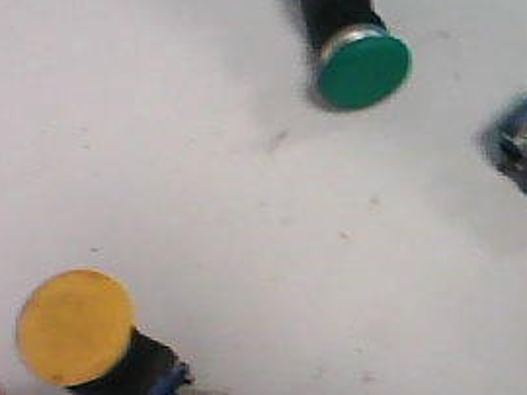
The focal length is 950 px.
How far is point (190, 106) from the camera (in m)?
0.413
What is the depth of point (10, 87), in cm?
43.2
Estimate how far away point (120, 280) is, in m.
0.387
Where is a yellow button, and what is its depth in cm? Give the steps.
Pixel: (73, 331)
Edges: (32, 370), (117, 284)
Size in the image = sqrt((117 - 32)**2 + (370 - 284)**2) = 121 px
Actual size ~ 3.4 cm
Distance from the camera = focal length * actual size / size in the image = 950 * 3.4 / 121 = 26.7 cm
